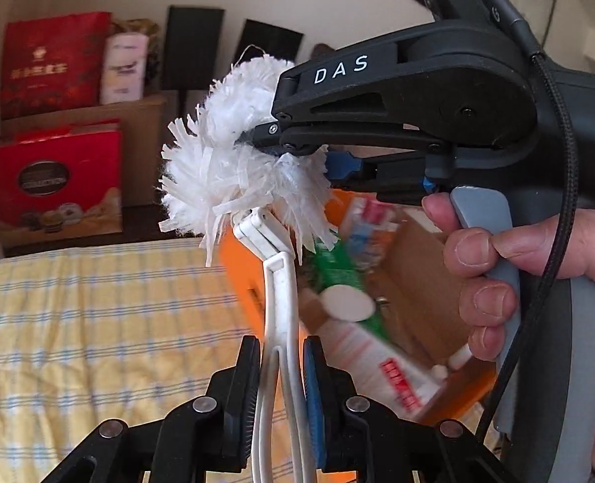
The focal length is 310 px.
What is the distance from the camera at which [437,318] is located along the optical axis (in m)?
0.38

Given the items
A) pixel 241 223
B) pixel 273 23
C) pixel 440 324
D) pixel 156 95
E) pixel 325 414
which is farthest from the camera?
pixel 273 23

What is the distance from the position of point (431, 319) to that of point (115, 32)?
810mm

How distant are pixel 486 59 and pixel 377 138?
5.7cm

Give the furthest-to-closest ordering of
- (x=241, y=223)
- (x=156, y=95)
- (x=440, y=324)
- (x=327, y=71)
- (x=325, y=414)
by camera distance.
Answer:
(x=156, y=95) > (x=440, y=324) > (x=241, y=223) > (x=327, y=71) > (x=325, y=414)

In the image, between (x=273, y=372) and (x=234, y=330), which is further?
(x=234, y=330)

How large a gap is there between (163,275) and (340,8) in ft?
3.76

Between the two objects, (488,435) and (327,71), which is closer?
(327,71)

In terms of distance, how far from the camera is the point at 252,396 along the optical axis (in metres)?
0.08

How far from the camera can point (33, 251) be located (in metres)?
0.47

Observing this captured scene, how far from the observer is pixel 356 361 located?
230 mm

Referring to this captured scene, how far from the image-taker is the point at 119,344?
23.6 cm

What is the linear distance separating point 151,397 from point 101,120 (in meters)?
0.57

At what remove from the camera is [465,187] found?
105mm

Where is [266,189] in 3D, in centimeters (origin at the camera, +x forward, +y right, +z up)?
(13.1, -1.3, 2.2)

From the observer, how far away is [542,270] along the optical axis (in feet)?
0.25

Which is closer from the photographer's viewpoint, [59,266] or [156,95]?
[59,266]

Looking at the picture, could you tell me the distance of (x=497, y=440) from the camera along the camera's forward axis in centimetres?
24.7

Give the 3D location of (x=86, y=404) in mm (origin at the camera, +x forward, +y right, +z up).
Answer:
(179, -170, -129)

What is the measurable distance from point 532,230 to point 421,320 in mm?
335

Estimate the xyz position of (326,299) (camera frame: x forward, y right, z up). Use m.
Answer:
(0.275, 0.027, -0.052)

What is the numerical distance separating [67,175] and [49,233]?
144 millimetres

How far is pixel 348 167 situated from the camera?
164 millimetres
